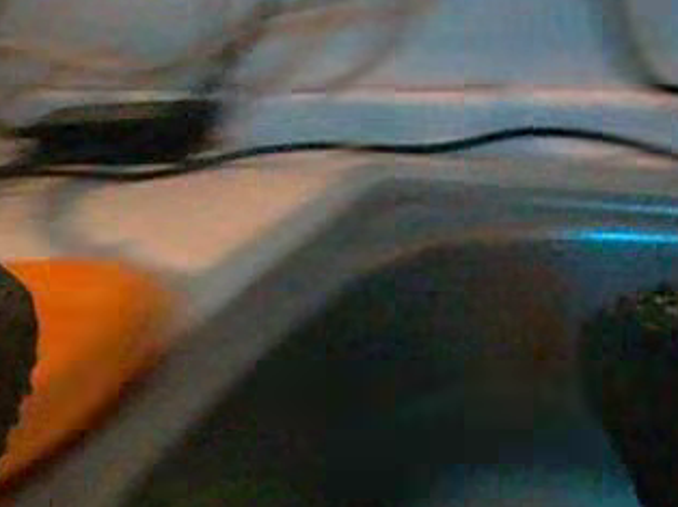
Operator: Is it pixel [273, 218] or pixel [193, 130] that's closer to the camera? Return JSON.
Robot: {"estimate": "pixel [273, 218]"}
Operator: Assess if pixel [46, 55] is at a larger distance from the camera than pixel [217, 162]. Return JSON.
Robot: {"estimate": true}
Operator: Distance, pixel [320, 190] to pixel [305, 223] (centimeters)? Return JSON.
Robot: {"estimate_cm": 4.3}
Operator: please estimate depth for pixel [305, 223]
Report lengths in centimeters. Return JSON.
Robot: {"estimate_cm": 47.3}
